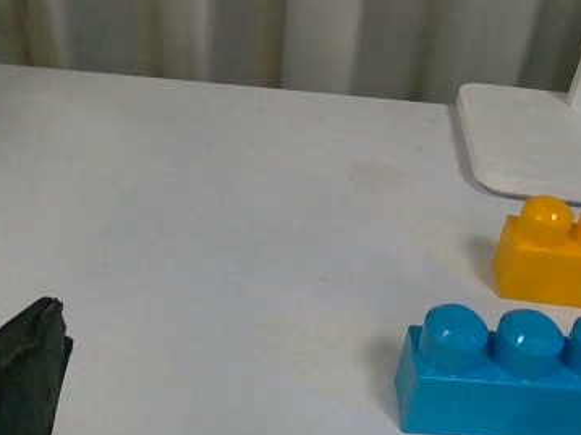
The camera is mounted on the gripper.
the depth at the spot at pixel (154, 371)? Measure in millimetres. Leave out the unit.
318

Which sits in front relative to the camera, the spot at pixel (169, 89) or the spot at pixel (101, 181)?
spot at pixel (101, 181)

What's the distance to the spot at pixel (308, 8) from the camera position? Measure in millimetres. Leave out the unit.
612

